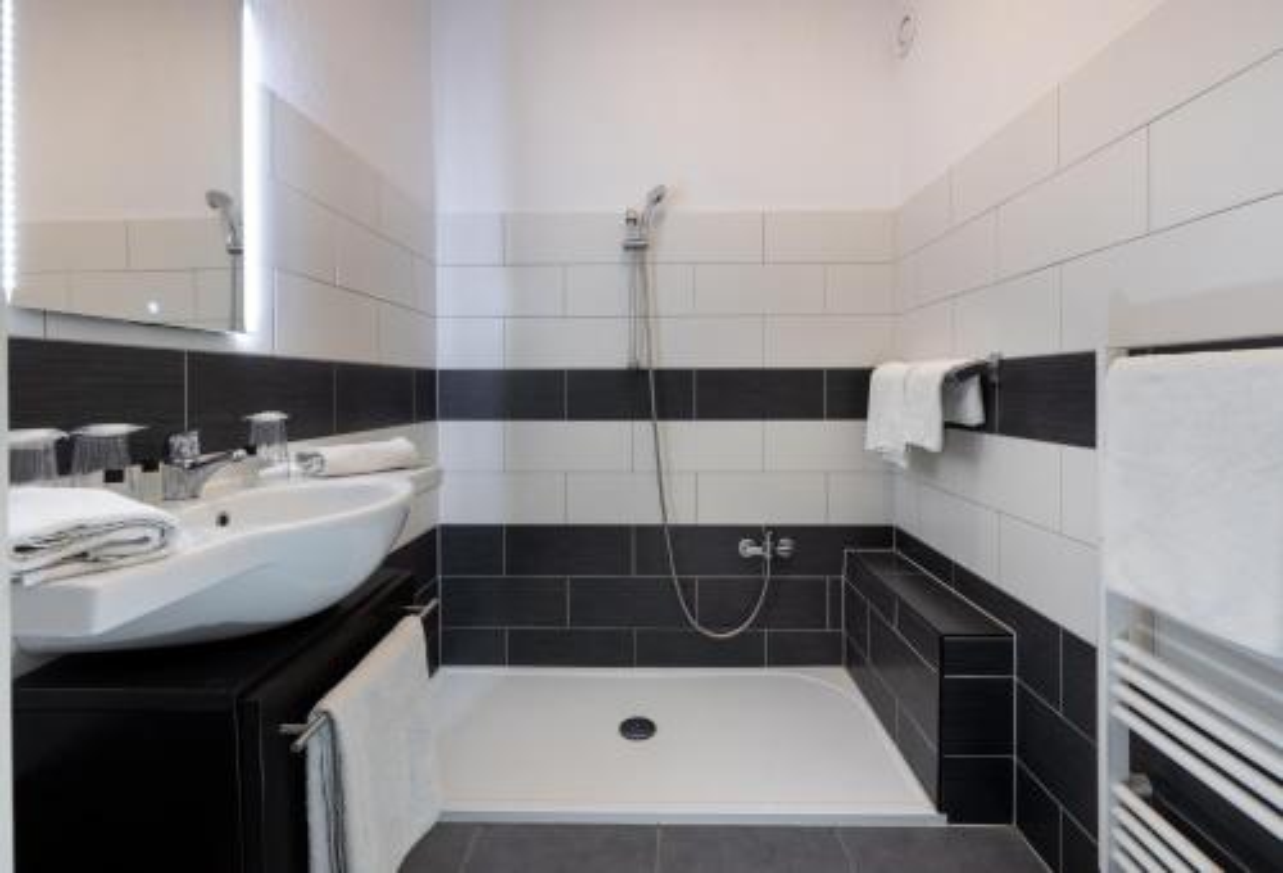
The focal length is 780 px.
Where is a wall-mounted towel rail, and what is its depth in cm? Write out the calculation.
Position in the image: (322, 717)
Edges: (291, 751), (434, 599)
Apparent size = √((434 - 291)² + (751 - 599)²) = 209 px
Actual size ≈ 27.9 cm
Distance from the camera = focal length · actual size / apparent size = 780 · 27.9 / 209 = 104.1 cm
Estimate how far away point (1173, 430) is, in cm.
114.9
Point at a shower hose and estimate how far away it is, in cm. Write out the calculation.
Position in the image: (660, 486)
Edges: (635, 250), (722, 635)
Apparent size = √((722 - 635)² + (635 - 250)²) = 395 px
Actual size ≈ 126.3 cm
Distance from the camera = focal length · actual size / apparent size = 780 · 126.3 / 395 = 249.4 cm
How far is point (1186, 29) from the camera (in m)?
1.241
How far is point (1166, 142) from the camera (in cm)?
128.6
